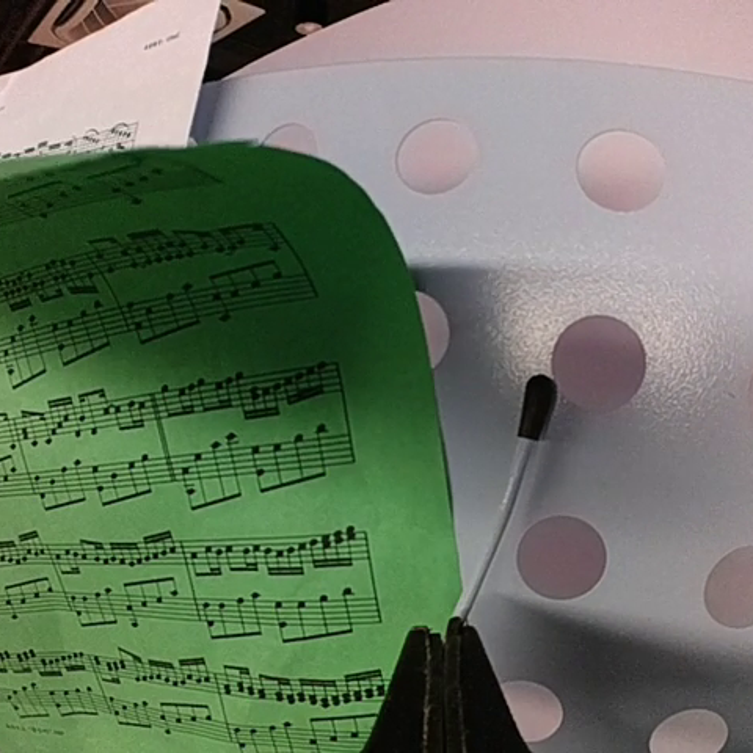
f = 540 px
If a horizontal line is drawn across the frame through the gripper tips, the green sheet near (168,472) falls above it.
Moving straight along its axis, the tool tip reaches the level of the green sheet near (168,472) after 28 millimetres.
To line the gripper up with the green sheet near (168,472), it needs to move 62 millimetres left.
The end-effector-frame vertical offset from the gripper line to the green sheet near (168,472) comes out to 20 millimetres up.
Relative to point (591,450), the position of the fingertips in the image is lower.
